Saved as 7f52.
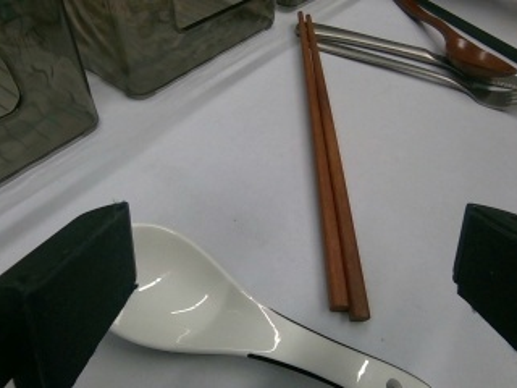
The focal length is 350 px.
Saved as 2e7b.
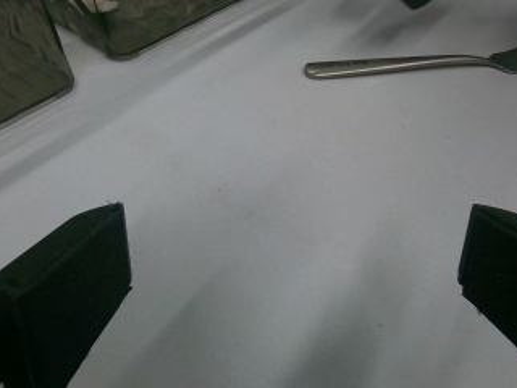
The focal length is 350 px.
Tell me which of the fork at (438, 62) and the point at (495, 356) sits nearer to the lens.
The point at (495, 356) is closest.
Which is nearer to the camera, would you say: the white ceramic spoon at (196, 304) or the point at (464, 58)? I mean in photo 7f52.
Should be the white ceramic spoon at (196, 304).
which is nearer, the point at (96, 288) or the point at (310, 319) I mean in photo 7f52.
Closer: the point at (96, 288)
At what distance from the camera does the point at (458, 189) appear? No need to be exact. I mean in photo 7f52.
Somewhere near 20 cm.
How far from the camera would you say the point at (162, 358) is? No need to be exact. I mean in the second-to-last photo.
13 cm or so.
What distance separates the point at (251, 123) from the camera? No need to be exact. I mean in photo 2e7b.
Roughly 18 cm.
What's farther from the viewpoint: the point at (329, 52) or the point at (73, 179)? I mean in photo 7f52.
It would be the point at (329, 52).
